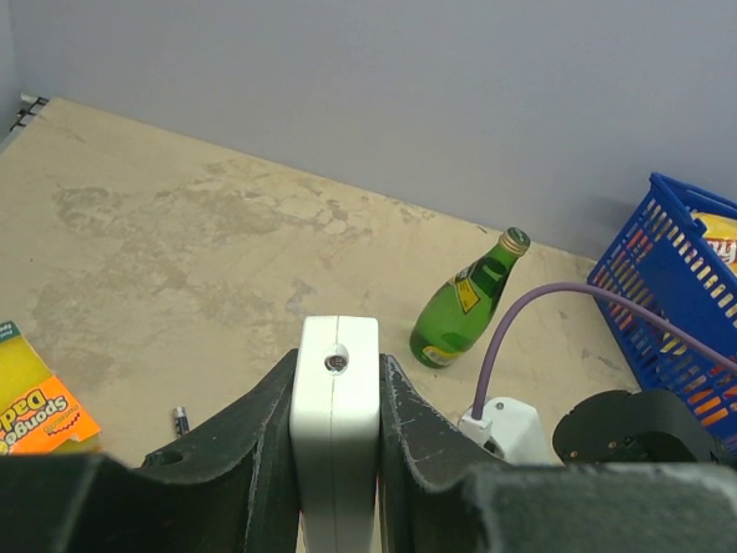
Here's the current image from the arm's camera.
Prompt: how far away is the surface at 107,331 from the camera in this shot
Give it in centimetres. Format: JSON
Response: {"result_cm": 43.8}

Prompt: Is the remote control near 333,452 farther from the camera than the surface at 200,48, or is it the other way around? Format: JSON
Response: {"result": "surface at 200,48"}

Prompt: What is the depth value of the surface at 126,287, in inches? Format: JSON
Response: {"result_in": 18.8}

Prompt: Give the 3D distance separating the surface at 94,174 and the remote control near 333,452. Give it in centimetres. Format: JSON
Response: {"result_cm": 58.4}

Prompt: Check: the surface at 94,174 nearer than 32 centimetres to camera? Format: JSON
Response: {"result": false}

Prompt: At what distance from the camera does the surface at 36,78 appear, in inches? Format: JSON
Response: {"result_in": 24.7}

